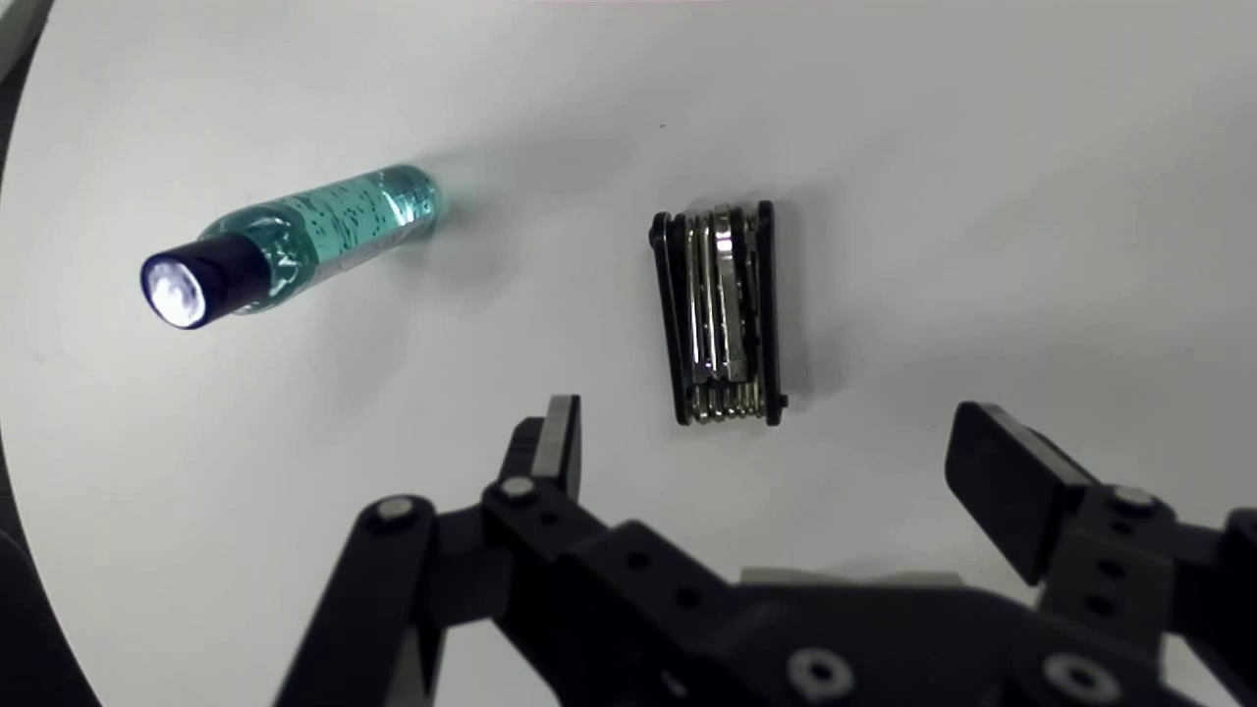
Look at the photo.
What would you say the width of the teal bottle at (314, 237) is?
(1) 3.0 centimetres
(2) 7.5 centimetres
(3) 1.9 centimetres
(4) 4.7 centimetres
1
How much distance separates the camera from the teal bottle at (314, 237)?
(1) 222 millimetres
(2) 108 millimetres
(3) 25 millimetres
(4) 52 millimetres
1
